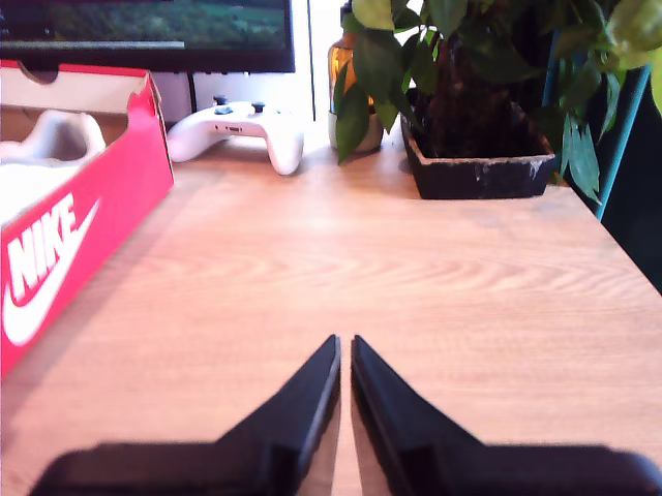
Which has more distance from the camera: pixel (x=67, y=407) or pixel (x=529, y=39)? Pixel (x=529, y=39) sits farther back.
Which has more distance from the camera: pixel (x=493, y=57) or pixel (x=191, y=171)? Pixel (x=191, y=171) sits farther back.
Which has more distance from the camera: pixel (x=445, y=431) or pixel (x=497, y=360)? Pixel (x=497, y=360) sits farther back.
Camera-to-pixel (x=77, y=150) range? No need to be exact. The depth is 37 centimetres.
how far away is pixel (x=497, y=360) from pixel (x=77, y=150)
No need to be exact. Roughly 34 centimetres.
